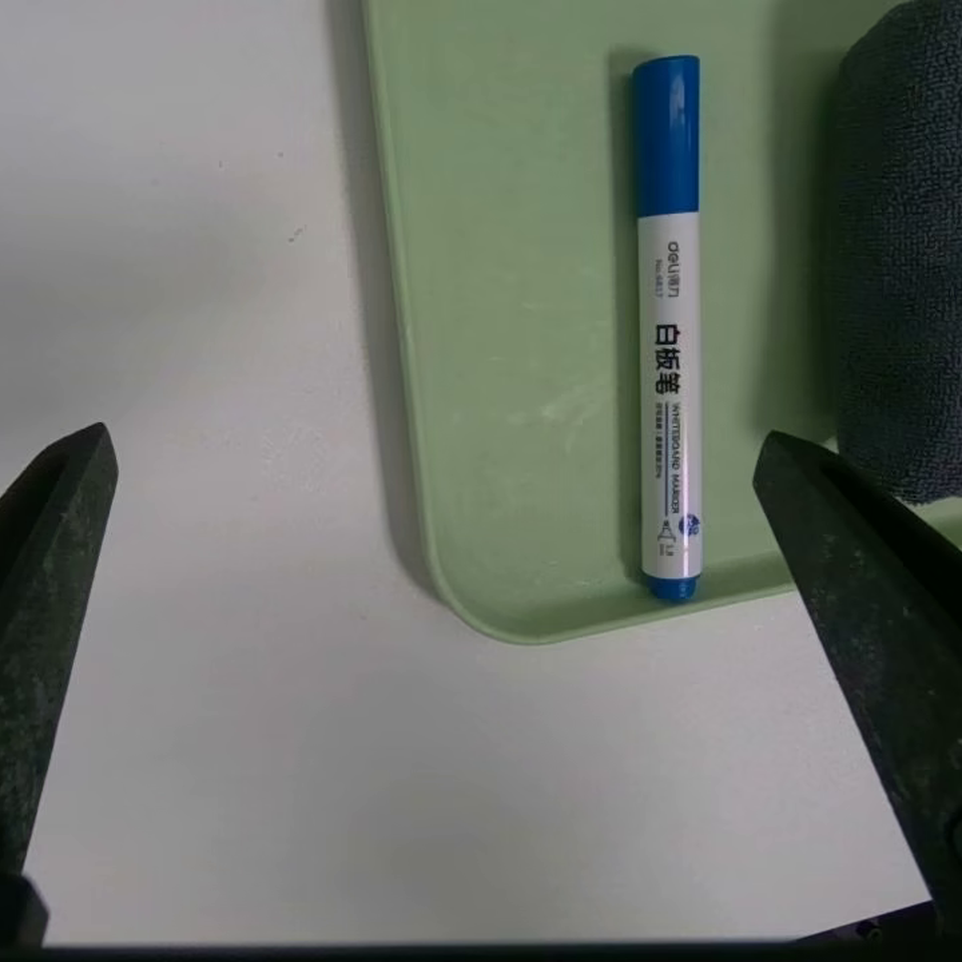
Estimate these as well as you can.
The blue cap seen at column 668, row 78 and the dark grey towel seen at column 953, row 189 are 0.074 m apart.
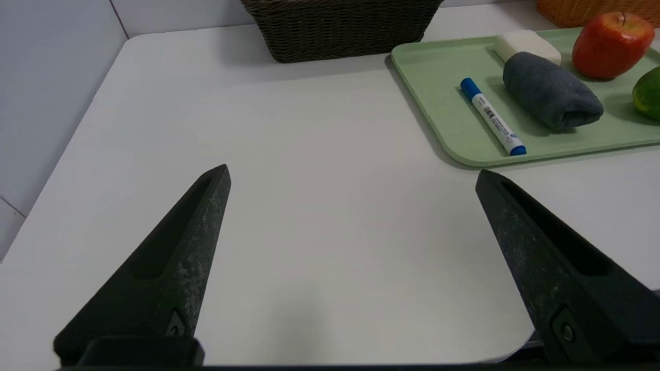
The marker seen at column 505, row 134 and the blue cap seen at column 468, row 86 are 0.097 m apart.
